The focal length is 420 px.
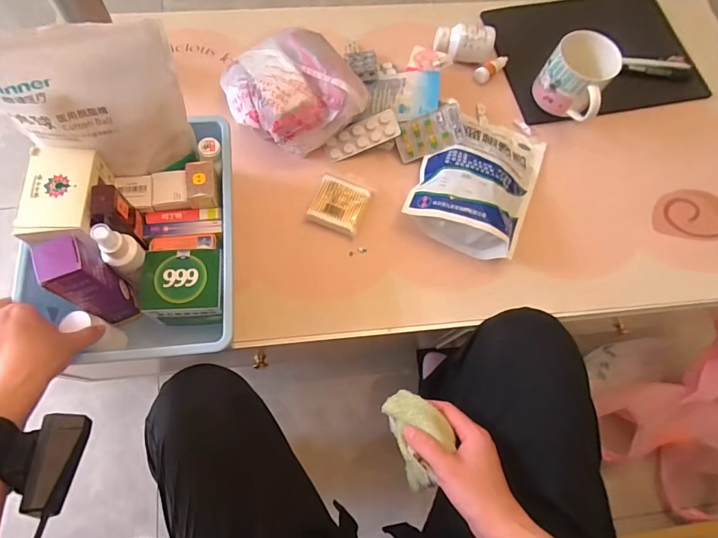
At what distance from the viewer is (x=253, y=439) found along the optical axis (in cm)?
43.8

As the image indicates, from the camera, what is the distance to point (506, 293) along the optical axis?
64.4 centimetres

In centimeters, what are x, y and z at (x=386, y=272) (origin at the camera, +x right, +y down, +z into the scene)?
(3.9, 0.5, 61.8)

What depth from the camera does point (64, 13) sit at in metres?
0.541

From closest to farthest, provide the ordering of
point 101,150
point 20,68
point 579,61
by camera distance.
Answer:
point 20,68 < point 101,150 < point 579,61

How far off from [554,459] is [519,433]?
0.040m

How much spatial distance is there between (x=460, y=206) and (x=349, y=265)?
0.572 ft

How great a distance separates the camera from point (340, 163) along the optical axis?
67.7 centimetres

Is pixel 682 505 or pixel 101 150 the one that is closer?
pixel 101 150

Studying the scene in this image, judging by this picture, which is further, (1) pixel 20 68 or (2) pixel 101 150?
(2) pixel 101 150

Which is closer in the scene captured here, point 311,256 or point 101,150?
point 101,150

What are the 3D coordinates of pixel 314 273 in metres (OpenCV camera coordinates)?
(-0.066, 0.006, 0.601)

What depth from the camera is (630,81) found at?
31.48 inches

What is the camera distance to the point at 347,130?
0.661 metres

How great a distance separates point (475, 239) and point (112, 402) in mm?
757

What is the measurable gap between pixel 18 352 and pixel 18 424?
6.4 centimetres

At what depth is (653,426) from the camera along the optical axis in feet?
2.895

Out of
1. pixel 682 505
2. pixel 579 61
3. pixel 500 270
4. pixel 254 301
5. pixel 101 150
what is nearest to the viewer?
pixel 101 150

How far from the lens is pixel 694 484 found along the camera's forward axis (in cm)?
87.4

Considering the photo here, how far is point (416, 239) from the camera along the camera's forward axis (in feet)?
2.039

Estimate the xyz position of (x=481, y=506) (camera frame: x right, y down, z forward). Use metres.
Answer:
(0.106, 0.208, 0.377)

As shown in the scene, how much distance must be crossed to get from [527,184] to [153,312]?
0.569 metres

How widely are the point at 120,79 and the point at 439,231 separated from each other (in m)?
0.438
